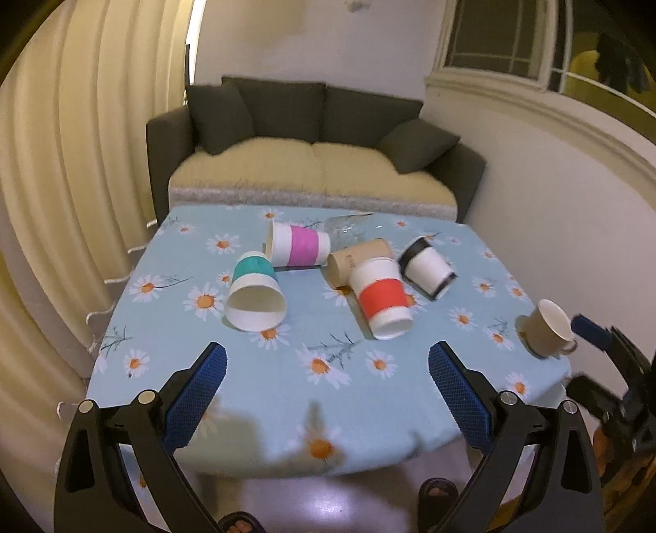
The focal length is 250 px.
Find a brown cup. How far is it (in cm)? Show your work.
Location: (342, 261)
Endpoints: (326, 276), (386, 242)
Apparent size = √((386 − 326)² + (276 − 242)²) = 69 px
True size ≈ 10.5 cm
Distance from the camera = focal length × true size / apparent size = 250 × 10.5 / 69 = 38.0 cm
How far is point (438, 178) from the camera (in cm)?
104.5
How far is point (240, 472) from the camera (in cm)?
17.6
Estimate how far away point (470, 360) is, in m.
0.313
